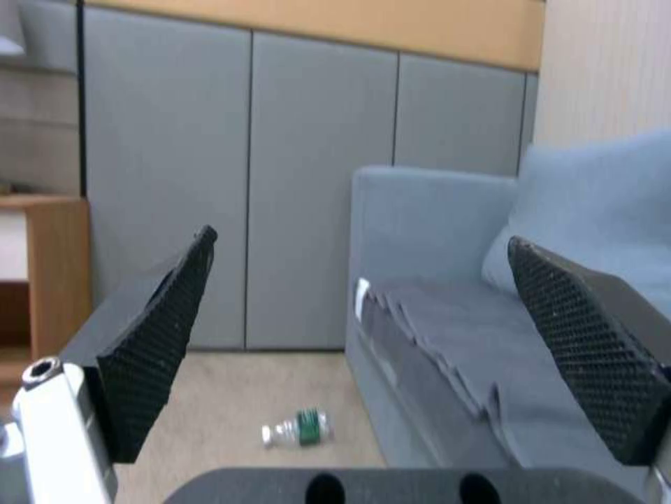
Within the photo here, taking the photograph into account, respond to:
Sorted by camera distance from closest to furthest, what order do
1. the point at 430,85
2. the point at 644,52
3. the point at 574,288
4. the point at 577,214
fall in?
the point at 574,288 → the point at 577,214 → the point at 644,52 → the point at 430,85

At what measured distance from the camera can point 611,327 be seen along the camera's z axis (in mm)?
78

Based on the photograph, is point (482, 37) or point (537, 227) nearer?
point (537, 227)

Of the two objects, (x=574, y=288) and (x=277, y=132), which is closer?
(x=574, y=288)

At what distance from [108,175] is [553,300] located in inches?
55.75

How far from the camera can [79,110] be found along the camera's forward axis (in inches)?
45.52

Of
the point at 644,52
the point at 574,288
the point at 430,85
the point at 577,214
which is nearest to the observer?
the point at 574,288

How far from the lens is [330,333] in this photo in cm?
141.0

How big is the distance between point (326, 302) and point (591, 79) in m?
1.14

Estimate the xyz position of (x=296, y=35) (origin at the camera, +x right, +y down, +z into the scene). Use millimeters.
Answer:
(-148, -588, 1250)

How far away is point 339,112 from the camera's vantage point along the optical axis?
4.294 feet

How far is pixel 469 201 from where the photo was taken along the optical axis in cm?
124.0

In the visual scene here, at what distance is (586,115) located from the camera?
122.5cm

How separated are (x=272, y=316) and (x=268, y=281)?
10.8cm

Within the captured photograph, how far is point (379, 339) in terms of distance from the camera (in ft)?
2.69

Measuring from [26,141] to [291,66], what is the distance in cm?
91.1

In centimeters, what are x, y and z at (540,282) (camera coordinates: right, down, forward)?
(6.2, 0.7, 10.5)

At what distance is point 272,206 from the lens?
1.31 metres

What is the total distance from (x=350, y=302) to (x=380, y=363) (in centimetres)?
50.3

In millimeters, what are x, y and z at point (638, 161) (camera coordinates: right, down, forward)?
(639, -141, 723)

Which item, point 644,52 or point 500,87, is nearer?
point 644,52

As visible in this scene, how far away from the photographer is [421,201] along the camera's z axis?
121.2cm

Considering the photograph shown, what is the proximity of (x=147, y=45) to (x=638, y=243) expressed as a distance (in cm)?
144.3
